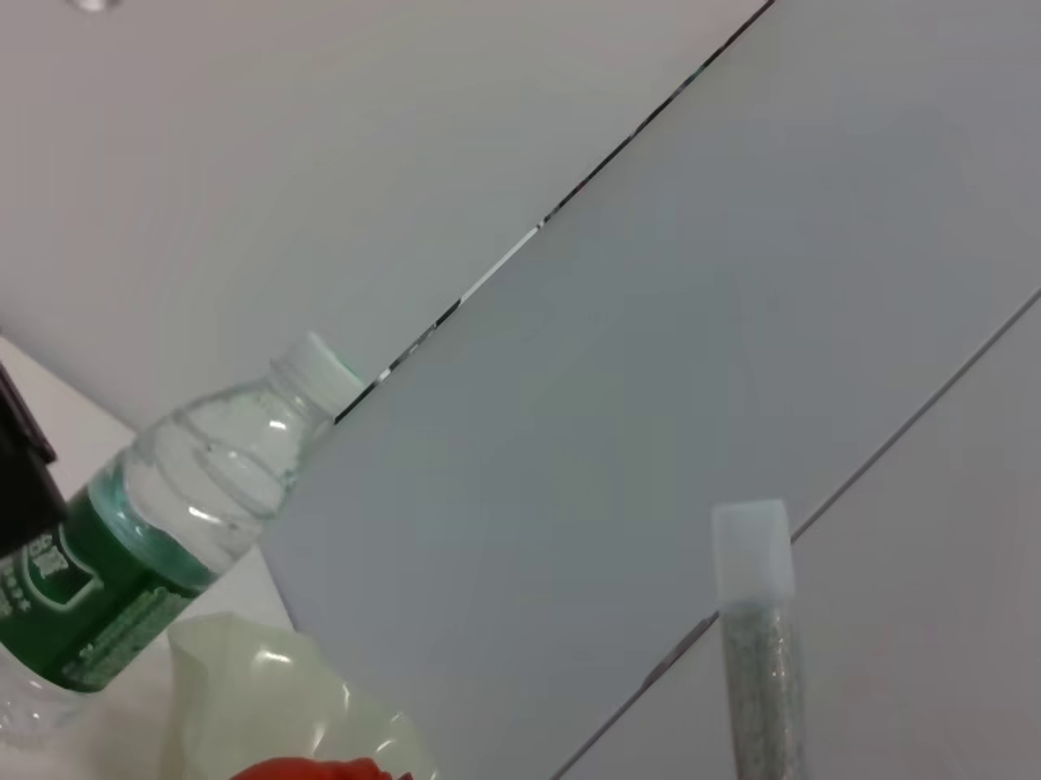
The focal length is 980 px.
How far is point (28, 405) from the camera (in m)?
0.63
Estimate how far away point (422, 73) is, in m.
0.76
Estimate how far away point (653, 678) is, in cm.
52.1
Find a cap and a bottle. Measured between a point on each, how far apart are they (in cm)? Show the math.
Cap: at (309, 361), depth ≈ 36.2 cm
Bottle: at (186, 499), depth ≈ 34.9 cm
Offset in the image plane ≈ 6.4 cm
Depth offset = 36.2 - 34.9 = 1.3 cm
Total distance = √(offset in the image plane² + depth offset²) = √(6.4² + 1.3²) = 6.5 cm
